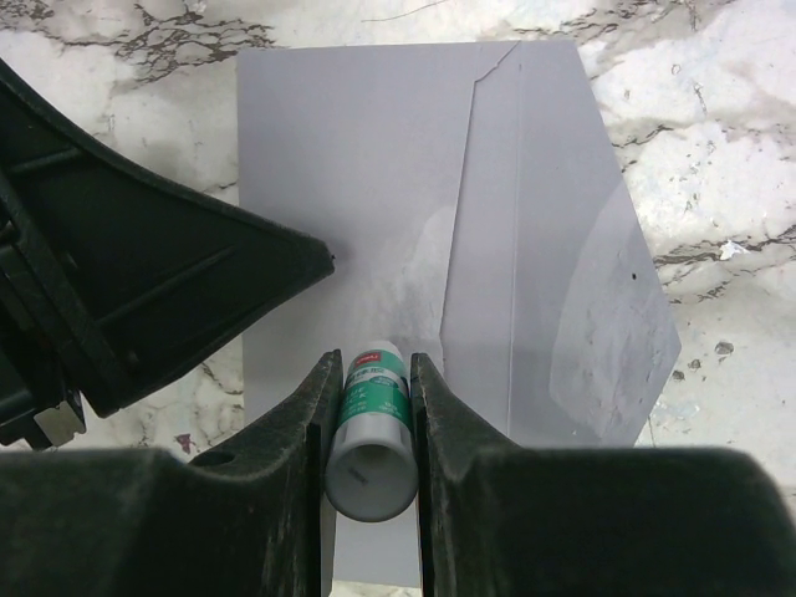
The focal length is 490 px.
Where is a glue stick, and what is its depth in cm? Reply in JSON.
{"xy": [371, 469], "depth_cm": 10.0}
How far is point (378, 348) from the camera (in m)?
0.15
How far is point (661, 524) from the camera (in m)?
0.03
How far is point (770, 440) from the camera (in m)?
0.19
